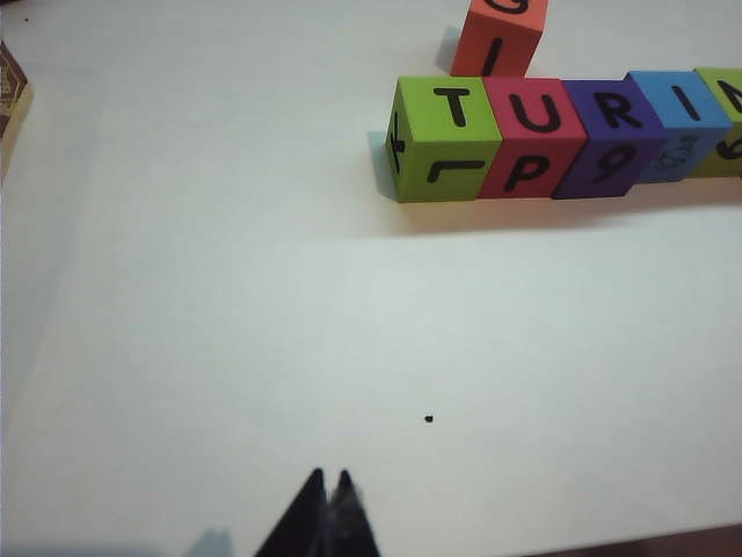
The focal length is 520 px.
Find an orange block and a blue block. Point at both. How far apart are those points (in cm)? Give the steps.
Orange block: pixel (503, 29), depth ~ 34.8 cm
Blue block: pixel (678, 95), depth ~ 32.6 cm
Gap in the image plane ~ 11.5 cm
Depth gap = 34.8 - 32.6 = 2.2 cm
Total distance = sqrt(gap in the image plane**2 + depth gap**2) = sqrt(11.5**2 + 2.2**2) = 11.7 cm
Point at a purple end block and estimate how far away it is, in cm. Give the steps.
Position in the image: (627, 134)
Edge pixels: (606, 197), (618, 81)
Span in the image = sqrt((618 - 606)**2 + (197 - 81)**2) = 117 px
True span ~ 6.9 cm
Distance from the camera = focal length * true span / span in the image = 520 * 6.9 / 117 = 30.7 cm
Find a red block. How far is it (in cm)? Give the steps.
Position in the image: (542, 130)
Edge pixels: (532, 197), (535, 79)
Span in the image = sqrt((535 - 532)**2 + (197 - 79)**2) = 118 px
True span ~ 6.8 cm
Distance from the camera = focal length * true span / span in the image = 520 * 6.8 / 118 = 30.0 cm
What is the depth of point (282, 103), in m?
0.35
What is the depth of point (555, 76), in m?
0.40
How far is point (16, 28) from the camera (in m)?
0.35
